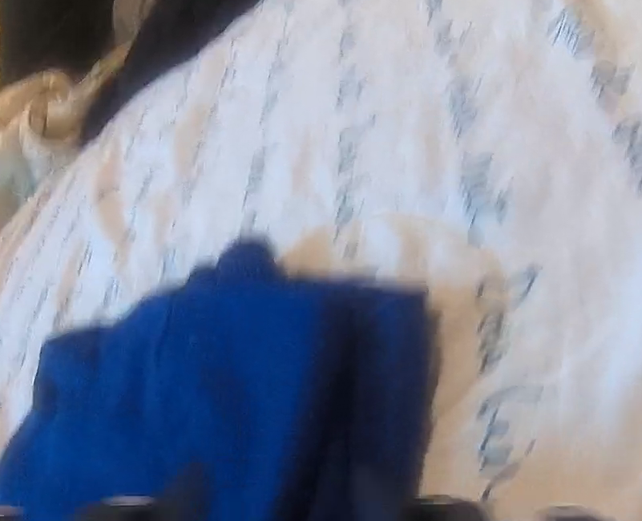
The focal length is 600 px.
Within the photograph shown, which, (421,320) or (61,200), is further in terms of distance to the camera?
(61,200)

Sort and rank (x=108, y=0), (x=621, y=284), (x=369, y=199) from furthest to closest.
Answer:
1. (x=108, y=0)
2. (x=369, y=199)
3. (x=621, y=284)

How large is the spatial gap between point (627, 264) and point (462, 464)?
0.080 meters

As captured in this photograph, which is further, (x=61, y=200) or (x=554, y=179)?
(x=61, y=200)

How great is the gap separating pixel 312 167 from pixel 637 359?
8.23 inches

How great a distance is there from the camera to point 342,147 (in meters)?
0.315

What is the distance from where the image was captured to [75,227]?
1.746 ft

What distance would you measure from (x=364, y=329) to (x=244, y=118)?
0.858ft

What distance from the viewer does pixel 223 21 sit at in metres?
0.652

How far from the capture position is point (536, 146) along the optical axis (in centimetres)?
22.4

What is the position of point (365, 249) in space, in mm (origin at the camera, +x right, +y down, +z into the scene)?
(19, -5, 255)

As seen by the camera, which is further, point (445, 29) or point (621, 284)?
point (445, 29)

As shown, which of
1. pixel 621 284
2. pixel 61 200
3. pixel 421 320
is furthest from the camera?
pixel 61 200

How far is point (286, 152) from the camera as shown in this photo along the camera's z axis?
0.350 m

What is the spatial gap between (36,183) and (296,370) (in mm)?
705

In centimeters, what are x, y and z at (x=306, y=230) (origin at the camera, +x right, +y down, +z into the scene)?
(-0.7, -1.5, 29.1)

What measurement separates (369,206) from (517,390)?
0.124 metres

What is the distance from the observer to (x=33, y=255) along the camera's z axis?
22.84 inches

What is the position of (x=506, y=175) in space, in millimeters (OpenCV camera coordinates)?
(73, -35, 226)

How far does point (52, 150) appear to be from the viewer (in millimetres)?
723

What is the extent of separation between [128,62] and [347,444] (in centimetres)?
65.9

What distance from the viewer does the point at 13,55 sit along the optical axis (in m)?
0.837

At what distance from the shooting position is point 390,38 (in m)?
0.355
